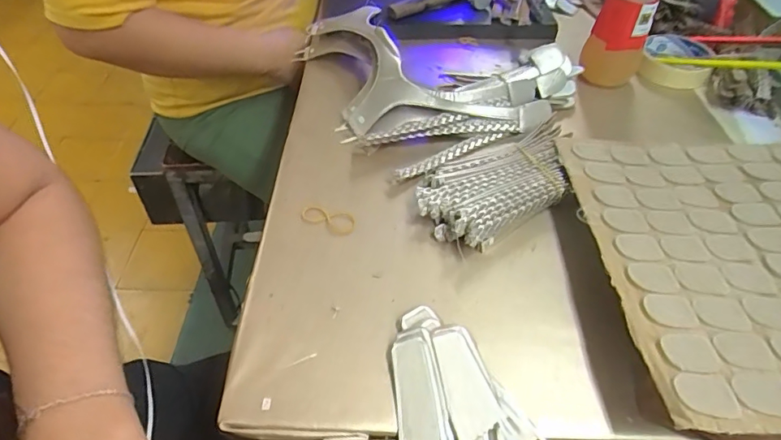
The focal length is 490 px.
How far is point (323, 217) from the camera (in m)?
0.434
